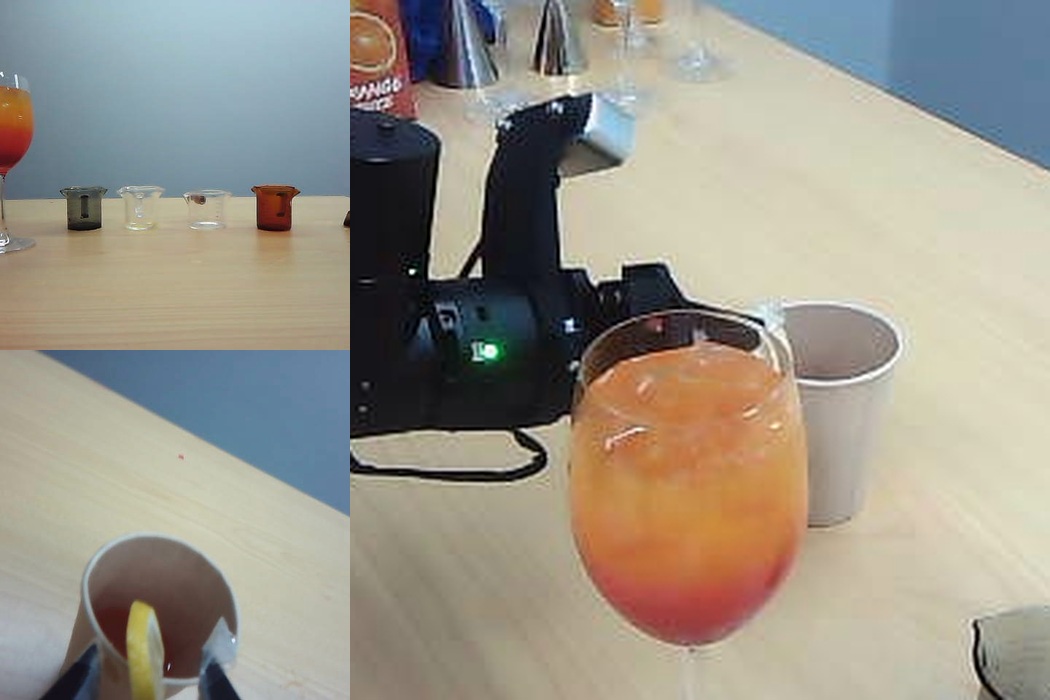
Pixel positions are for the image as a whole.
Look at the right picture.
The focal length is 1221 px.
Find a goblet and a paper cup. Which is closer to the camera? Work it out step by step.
Goblet: pixel (690, 504), depth ≈ 35.9 cm
Paper cup: pixel (833, 405), depth ≈ 55.9 cm
Compare the depths: 35.9 < 55.9
Answer: goblet
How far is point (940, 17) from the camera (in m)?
2.365
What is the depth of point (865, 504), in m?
0.622
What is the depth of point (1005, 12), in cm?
220.3
